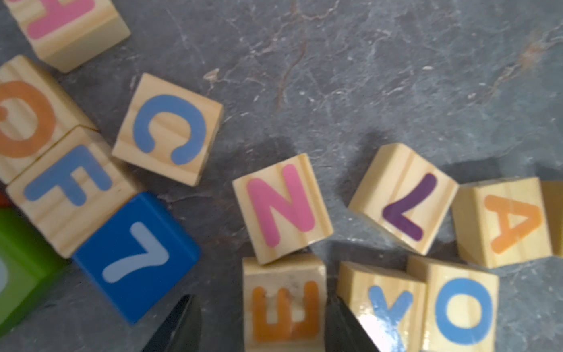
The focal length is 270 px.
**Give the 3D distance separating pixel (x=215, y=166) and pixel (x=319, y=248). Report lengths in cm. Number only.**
5.3

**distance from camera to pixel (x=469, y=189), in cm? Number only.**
11.6

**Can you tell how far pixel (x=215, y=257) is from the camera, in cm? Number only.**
10.7

